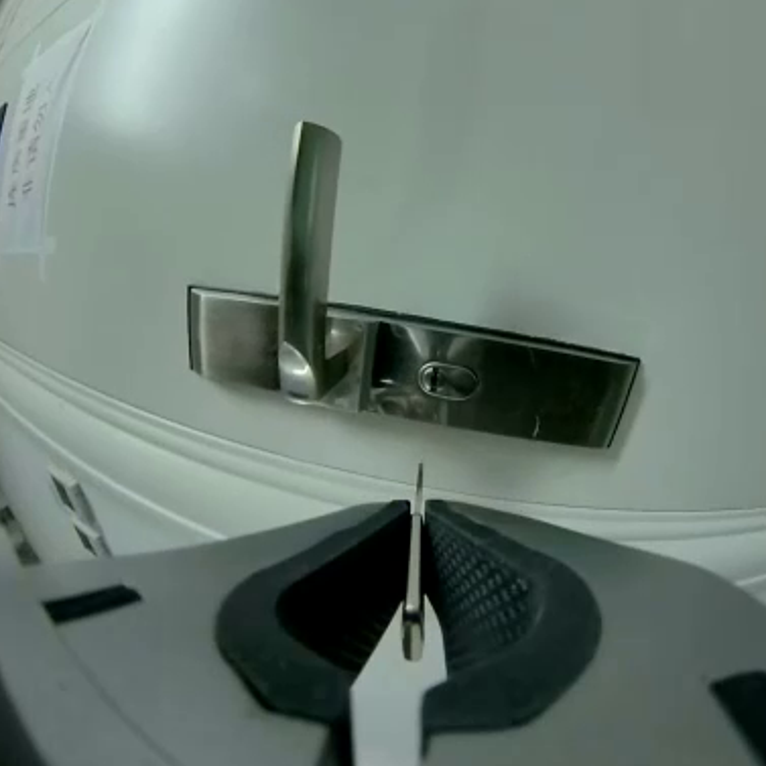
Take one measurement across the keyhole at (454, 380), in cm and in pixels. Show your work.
Actual size ≈ 3.8 cm
Edges: (419, 380), (480, 380)
Size in pixels = 480 − 419 = 61 px
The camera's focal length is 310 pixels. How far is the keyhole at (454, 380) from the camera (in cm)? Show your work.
Depth = focal length × actual size ÷ size in pixels = 310 × 3.8 ÷ 61 = 19.3 cm
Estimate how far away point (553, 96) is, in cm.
14.6
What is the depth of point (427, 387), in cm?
19.0
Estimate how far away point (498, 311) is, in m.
0.183
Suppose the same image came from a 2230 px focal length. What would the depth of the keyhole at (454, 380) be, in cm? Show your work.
Depth = focal length × actual size ÷ size in pixels = 2230 × 3.8 ÷ 61 = 138.9 cm
